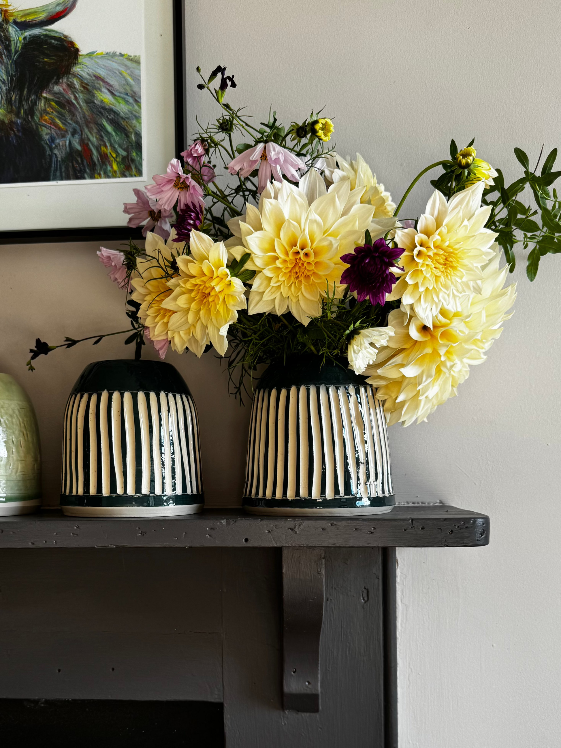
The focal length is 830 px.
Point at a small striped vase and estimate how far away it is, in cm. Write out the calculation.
Location: (316, 443)
Edges: (292, 361), (337, 513)
Span in the image = √((337 - 292)² + (513 - 361)²) = 159 px
True span ≈ 16.0 cm
Depth = focal length × true span / span in the image = 830 × 16.0 / 159 = 83.5 cm
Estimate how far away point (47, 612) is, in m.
0.985
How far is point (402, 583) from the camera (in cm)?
98.2
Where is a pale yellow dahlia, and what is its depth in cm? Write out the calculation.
Location: (439, 350)
Edges: (384, 404), (506, 271)
Span in the image = √((506 - 384)² + (404 - 271)²) = 180 px
True span ≈ 18.5 cm
Depth = focal length × true span / span in the image = 830 × 18.5 / 180 = 85.3 cm
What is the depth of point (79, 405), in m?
0.867
